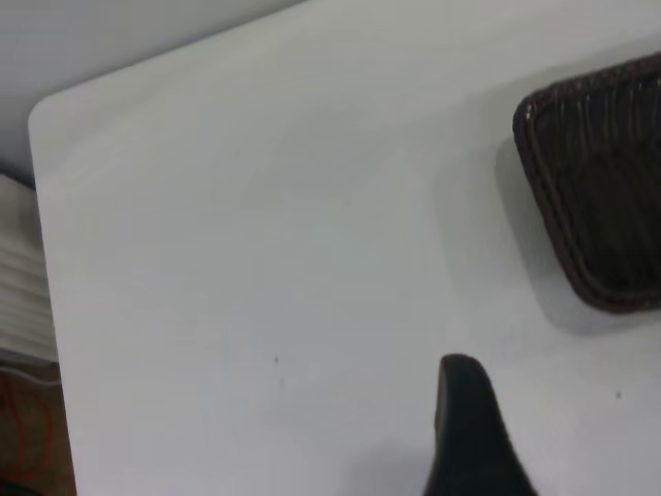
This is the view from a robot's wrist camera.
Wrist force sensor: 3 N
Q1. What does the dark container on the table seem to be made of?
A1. It seems to be made of a woven, wicker-like material.

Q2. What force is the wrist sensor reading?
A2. 3 N

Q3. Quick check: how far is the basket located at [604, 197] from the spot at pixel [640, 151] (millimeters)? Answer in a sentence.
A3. Between the basket located at [604, 197] and the spot at pixel [640, 151], the distance is 53 millimetres.

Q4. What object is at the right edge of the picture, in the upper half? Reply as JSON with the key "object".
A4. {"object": "dark brown basket"}

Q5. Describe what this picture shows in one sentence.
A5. A mostly bare white tabletop is seen from above, with a dark brown basket partly in view at the right and a dark gripper finger at the bottom.

